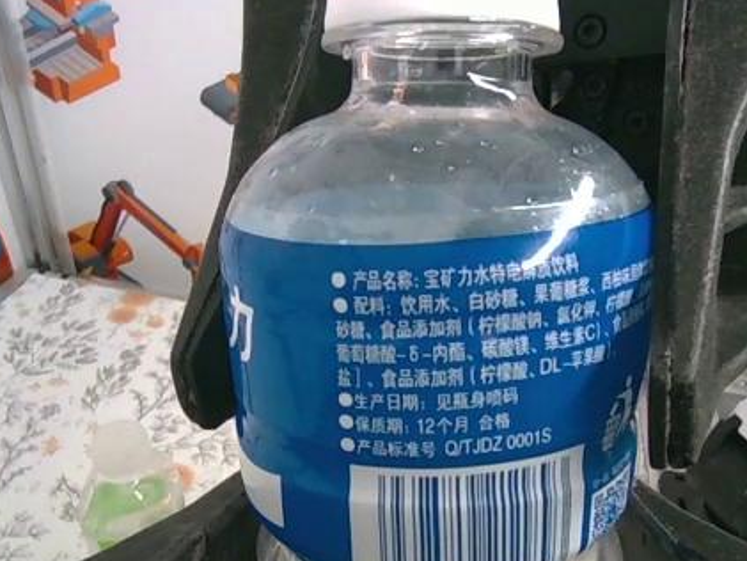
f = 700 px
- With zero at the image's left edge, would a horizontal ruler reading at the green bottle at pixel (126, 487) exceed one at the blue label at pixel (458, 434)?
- No.
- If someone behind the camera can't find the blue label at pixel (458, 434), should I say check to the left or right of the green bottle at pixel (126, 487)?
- Right.
